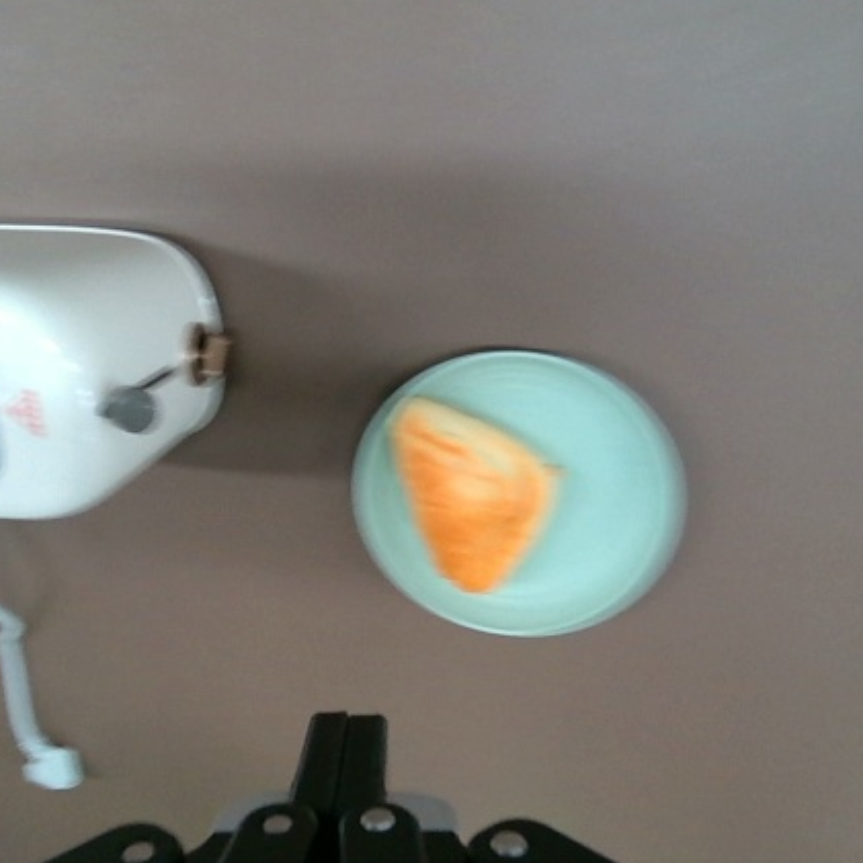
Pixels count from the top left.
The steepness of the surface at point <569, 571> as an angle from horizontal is 5°.
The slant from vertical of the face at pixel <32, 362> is 83°.
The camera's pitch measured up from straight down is 23°.
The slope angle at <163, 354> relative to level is 90°.
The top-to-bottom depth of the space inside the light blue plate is 0.4 inches.
